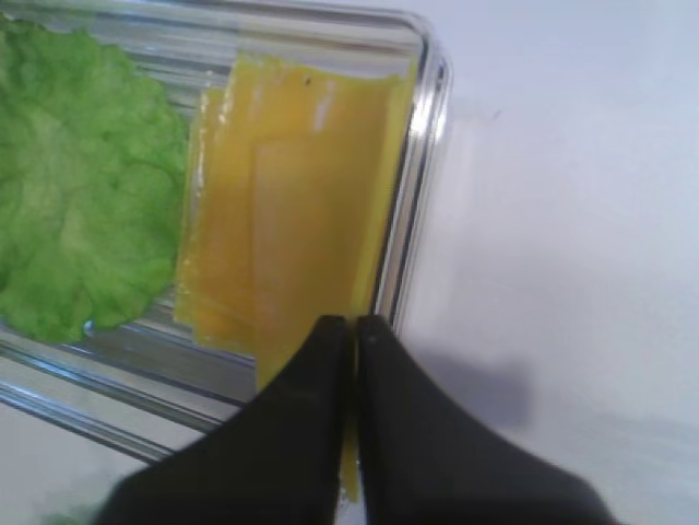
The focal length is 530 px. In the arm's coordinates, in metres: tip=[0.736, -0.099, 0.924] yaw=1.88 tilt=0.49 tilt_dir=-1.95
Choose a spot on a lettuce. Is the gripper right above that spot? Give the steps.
Lettuce: pixel (93, 137)
Spot straight below the gripper: (432, 298)
Gap right in the image: about -0.122 m
Gap up in the image: about 0.059 m
Image right, in the arm's axes = (cos(yaw), sin(yaw)) = (cos(1.88), sin(1.88)) = (-0.304, 0.953)
Image up, in the arm's axes = (-sin(yaw), cos(yaw)) = (-0.953, -0.304)
Move = gap right * image right + gap up * image up = -0.122 * (-0.304, 0.953) + 0.059 * (-0.953, -0.304) = (-0.019, -0.134) m
Target = tip + move = (0.736, -0.099) + (-0.019, -0.134) = (0.717, -0.233) m
Distance to move = sqrt((-0.019)^2 + (-0.134)^2) = 0.135 m
Lined up (within 0.02 m)? 0.135 >= 0.02, so no
